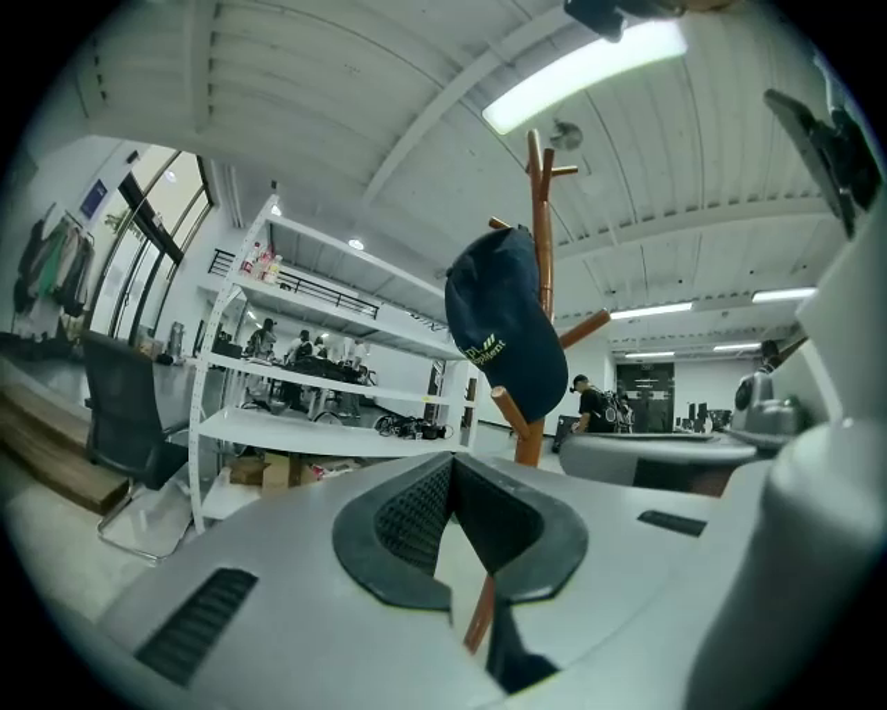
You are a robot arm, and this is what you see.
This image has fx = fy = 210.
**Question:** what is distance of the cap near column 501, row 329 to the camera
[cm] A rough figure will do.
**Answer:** 23 centimeters

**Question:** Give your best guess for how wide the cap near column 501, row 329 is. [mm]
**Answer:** 109 millimeters

